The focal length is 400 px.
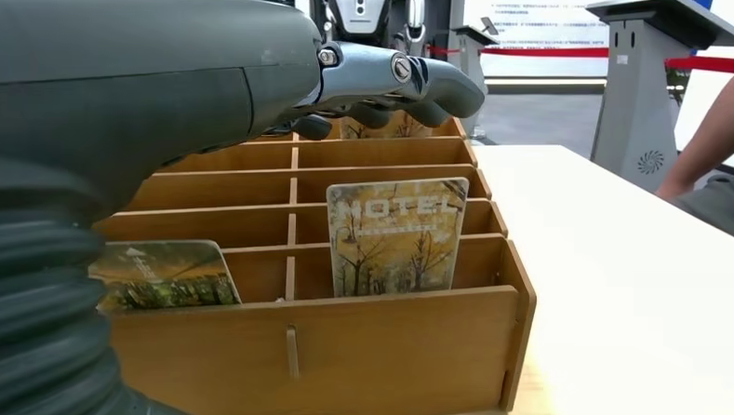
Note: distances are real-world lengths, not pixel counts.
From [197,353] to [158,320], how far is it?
18mm

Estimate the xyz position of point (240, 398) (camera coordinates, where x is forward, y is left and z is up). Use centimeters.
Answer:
(14.8, 4.7, -7.1)

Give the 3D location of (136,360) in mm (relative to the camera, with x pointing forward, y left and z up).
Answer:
(138, 79, -53)

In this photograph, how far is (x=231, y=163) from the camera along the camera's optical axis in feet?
0.65

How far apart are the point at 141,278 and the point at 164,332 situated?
21 mm

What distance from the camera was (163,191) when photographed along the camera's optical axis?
0.18 metres

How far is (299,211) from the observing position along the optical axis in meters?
0.16

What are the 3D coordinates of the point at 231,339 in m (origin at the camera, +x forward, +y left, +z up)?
(0.138, 0.047, -0.045)

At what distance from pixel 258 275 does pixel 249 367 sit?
0.03 m

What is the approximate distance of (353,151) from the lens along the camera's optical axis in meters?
0.20

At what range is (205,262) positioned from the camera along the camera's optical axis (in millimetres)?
122

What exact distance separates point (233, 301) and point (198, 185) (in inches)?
2.70

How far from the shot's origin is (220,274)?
12.6 cm

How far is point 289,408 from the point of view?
0.499ft

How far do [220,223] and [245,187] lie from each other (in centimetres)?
2.4

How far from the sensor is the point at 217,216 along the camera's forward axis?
6.47 inches

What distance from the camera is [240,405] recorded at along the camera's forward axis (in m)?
0.15
